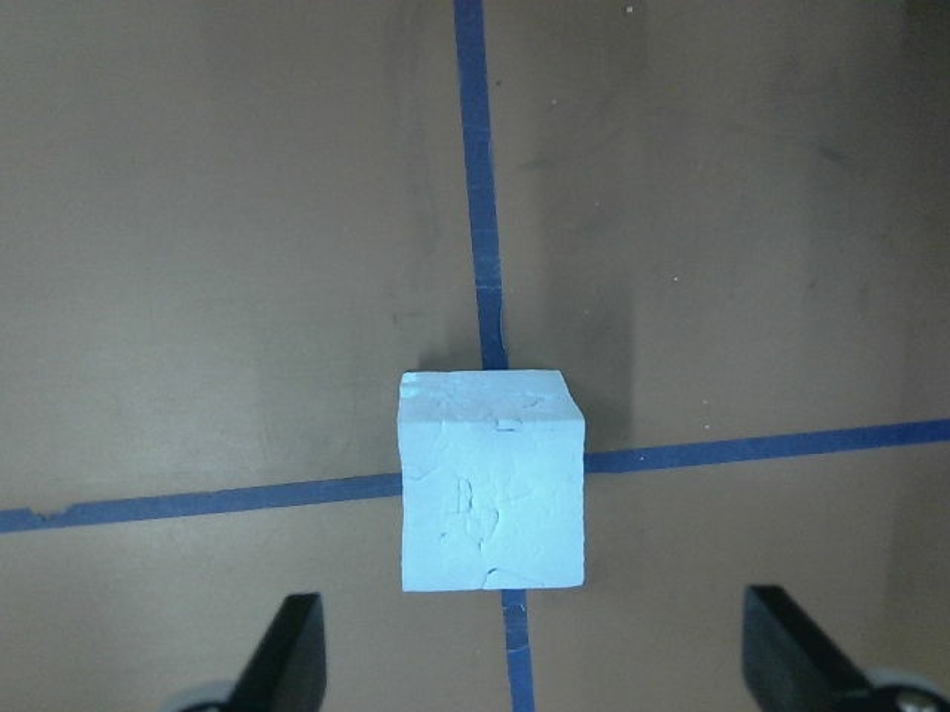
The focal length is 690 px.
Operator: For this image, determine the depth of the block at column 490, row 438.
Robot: 21.6 cm
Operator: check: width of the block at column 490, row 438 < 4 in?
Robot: yep
